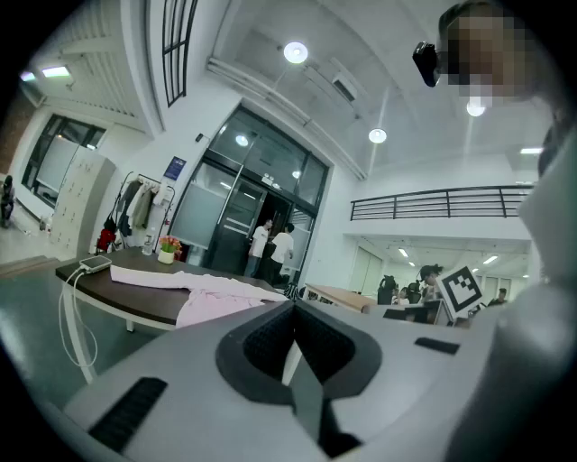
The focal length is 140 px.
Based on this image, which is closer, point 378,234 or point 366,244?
point 378,234

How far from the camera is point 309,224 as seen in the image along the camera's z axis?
4.296 m

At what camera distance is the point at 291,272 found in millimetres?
3987

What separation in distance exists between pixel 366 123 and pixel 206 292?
4949 millimetres

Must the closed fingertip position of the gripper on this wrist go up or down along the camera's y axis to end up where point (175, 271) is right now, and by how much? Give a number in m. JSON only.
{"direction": "down", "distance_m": 0.190}

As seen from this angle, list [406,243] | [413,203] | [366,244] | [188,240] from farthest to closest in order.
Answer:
[366,244] → [406,243] → [413,203] → [188,240]

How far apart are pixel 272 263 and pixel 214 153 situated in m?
2.993

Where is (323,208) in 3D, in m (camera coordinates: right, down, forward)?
(1.007, -0.745, 4.161)

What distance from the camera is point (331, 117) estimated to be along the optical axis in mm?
3248

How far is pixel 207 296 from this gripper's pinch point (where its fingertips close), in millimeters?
643

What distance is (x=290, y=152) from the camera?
12.682ft

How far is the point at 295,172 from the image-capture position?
3.963 m

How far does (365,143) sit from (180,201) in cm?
542.5

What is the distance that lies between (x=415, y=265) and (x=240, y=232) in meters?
8.001

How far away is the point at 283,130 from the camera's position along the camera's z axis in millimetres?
3573

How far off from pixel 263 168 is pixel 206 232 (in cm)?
216.9

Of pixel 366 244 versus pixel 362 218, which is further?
pixel 366 244

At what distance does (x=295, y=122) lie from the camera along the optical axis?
11.296 feet

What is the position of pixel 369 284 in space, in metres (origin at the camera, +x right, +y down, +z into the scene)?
(3.959, 2.634, 6.133)

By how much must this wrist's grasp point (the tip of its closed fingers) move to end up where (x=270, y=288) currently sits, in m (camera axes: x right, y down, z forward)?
(-0.190, 0.433, 1.027)

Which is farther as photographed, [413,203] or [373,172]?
[373,172]

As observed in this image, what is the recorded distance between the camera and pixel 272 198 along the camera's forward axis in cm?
364.1

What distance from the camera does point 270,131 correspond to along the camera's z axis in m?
3.469

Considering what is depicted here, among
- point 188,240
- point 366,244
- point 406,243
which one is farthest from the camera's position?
point 366,244

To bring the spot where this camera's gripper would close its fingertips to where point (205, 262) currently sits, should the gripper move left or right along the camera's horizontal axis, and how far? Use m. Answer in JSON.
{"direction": "left", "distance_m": 1.847}

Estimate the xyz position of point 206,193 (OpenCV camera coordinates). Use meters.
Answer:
(-1.861, -0.870, 2.691)

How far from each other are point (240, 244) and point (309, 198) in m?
2.574
